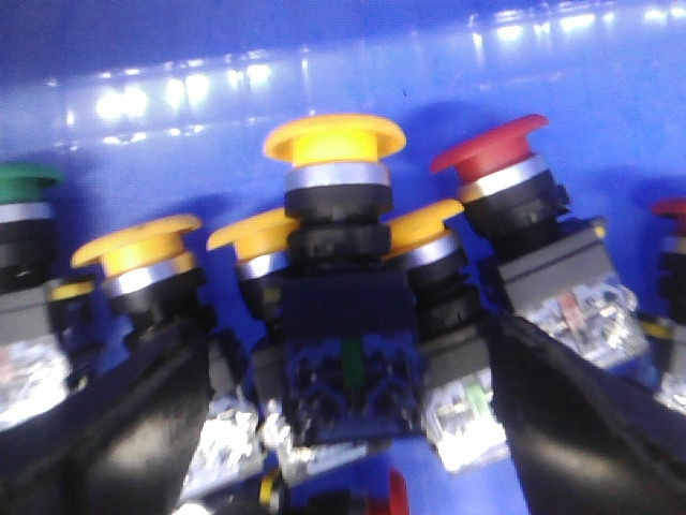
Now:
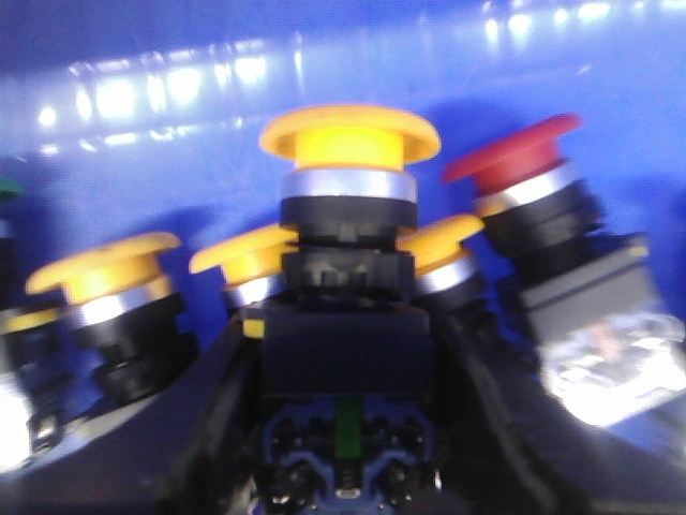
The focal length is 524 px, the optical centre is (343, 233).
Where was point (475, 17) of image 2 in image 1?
[460, 31]
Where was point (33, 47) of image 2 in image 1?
[72, 55]
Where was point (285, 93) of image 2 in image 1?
[293, 96]
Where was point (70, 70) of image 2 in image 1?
[105, 75]
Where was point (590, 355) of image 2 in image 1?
[557, 322]
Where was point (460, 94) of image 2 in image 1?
[447, 98]
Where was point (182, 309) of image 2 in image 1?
[202, 282]
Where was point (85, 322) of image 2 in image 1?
[119, 291]
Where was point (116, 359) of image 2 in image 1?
[146, 325]
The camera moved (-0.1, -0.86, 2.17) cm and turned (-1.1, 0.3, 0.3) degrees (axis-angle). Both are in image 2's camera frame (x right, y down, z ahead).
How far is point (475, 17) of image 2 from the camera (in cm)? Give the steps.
In image 1: (460, 31)
Lens distortion: small
With the camera's turn undone = (460, 31) rotated by (1.1, -0.3, -0.3) degrees = (457, 19)
Disparity in x = 457 - 475 = -18 px
Pixels from centre = 457 - 343 = 114 px
Depth = (focal length * move right - pixels from centre * move ahead) / disparity = (524 * (-0.1) - 114 * 2.17) / (-18) = (-52.4 - 247.38) / (-18) = -299.78 / (-18) = 16.7 cm
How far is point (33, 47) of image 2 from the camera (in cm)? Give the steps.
In image 1: (72, 55)
Lens distortion: small
With the camera's turn undone = (72, 55) rotated by (1.1, -0.3, -0.3) degrees = (66, 45)
Disparity in x = 66 - 33 = 33 px
Pixels from centre = 66 - 343 = -277 px
Depth = (focal length * move right - pixels from centre * move ahead) / disparity = (524 * (-0.1) - (-277) * 2.17) / 33 = (-52.4 - (-601.09)) / 33 = 548.69 / 33 = 16.6 cm
